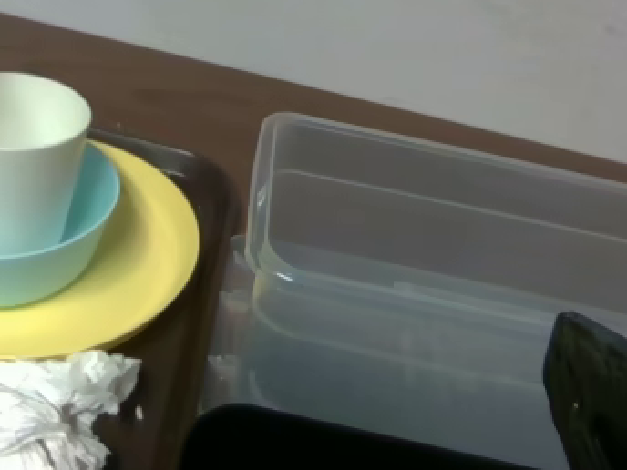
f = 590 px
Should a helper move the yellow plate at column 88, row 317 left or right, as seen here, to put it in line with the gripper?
right
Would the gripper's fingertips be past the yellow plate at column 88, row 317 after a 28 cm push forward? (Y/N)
Y
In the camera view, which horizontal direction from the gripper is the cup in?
left
